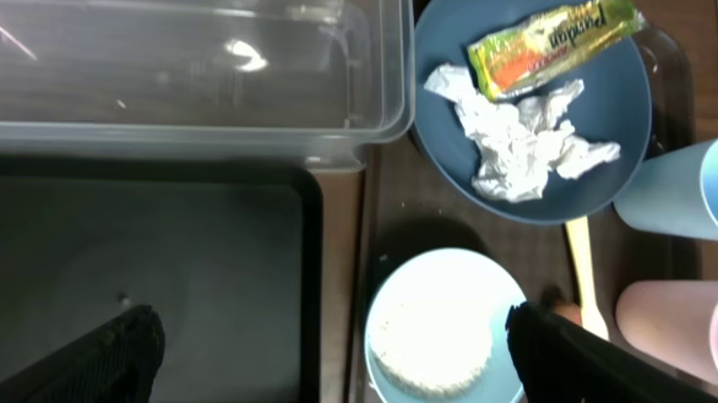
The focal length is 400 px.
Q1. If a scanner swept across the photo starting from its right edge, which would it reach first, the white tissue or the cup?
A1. The cup.

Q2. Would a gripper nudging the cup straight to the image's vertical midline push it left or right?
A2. Left.

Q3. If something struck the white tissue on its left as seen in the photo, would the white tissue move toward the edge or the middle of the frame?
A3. The edge.

